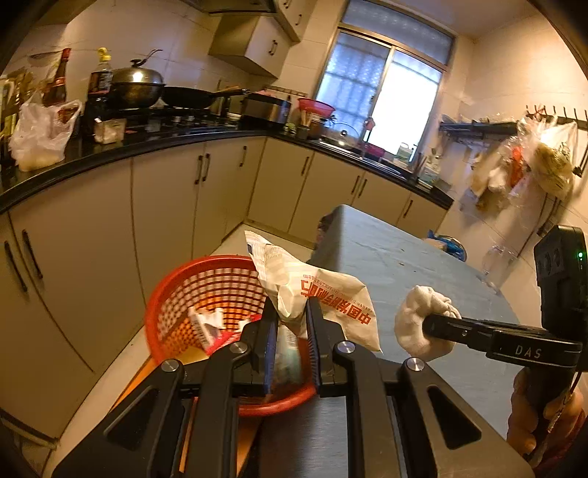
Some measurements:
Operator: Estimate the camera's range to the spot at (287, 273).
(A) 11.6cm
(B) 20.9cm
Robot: (A)
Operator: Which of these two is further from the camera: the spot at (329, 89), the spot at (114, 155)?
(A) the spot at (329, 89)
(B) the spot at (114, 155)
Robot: (A)
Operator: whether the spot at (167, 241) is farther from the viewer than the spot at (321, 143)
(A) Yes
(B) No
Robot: (B)
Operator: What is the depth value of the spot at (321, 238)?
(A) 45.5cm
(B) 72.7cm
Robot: (B)
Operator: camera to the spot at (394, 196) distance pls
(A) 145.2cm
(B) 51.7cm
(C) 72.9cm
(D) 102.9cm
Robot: (A)
